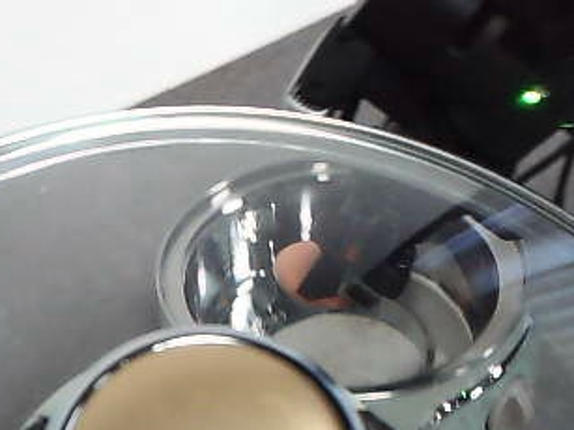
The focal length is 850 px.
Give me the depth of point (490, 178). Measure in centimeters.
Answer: Approx. 22.7cm.
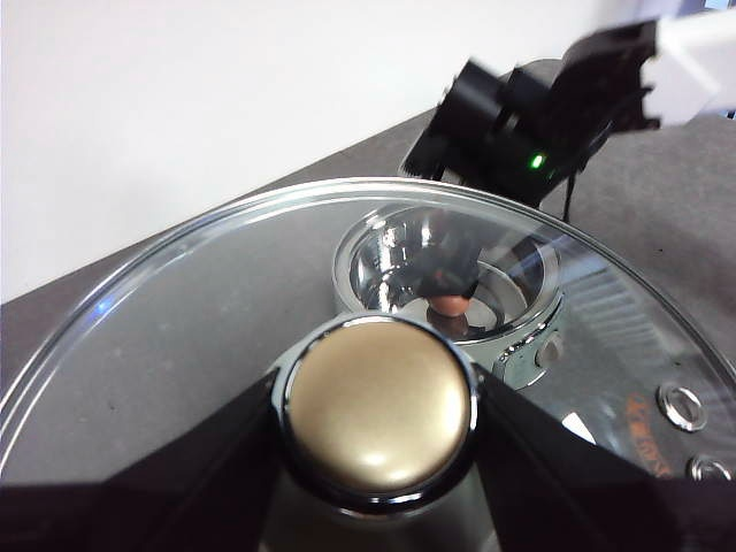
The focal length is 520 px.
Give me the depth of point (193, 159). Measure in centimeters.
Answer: Approx. 81.0cm.
